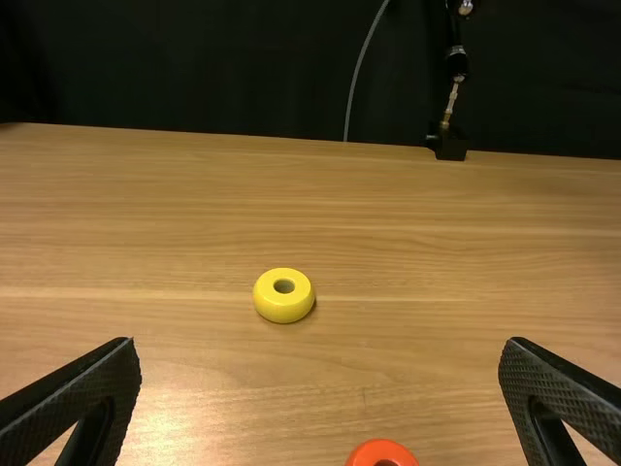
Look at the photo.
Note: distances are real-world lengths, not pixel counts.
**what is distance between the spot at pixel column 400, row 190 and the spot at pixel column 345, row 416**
31.9 centimeters

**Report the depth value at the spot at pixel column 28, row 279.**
30.4 centimeters

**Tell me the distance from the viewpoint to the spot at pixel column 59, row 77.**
60.5 centimeters

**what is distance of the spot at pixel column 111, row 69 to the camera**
60.1 centimeters

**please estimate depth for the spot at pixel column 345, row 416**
23.3 centimeters

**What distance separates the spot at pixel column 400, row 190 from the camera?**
48.9 centimeters

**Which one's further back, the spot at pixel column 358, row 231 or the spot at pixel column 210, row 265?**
The spot at pixel column 358, row 231

